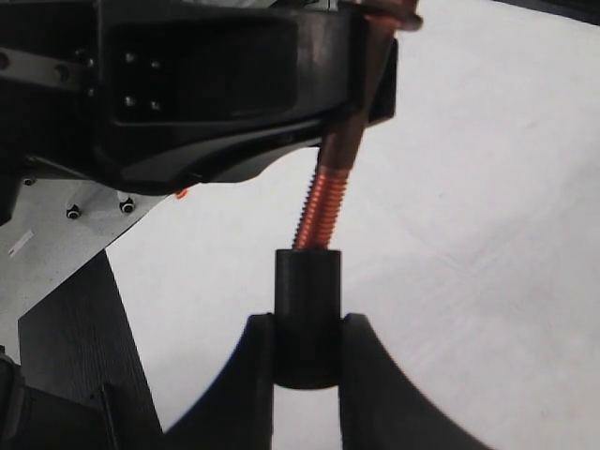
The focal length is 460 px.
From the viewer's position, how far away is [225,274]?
1.741 ft

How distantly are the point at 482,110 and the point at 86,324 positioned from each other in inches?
21.25

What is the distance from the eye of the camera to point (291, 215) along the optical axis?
540mm

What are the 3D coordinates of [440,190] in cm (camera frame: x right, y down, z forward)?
(13.5, -1.6, 46.6)

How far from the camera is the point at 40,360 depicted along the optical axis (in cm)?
59.2

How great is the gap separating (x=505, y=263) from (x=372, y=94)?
0.329 meters

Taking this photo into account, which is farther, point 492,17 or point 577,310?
point 492,17

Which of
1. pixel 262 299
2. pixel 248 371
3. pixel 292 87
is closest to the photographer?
pixel 248 371

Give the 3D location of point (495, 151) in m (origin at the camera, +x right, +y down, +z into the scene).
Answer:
(0.189, -0.055, 0.465)

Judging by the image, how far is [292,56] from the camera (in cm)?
10.6

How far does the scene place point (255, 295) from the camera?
493 millimetres

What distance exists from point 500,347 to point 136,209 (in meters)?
2.080

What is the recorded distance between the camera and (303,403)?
15.64 inches

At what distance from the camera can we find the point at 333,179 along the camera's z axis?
114 mm

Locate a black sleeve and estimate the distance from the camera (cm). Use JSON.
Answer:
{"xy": [307, 313], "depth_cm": 11.1}

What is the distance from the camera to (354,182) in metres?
0.525

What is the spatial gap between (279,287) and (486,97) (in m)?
0.468

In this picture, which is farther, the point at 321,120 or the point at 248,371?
the point at 321,120
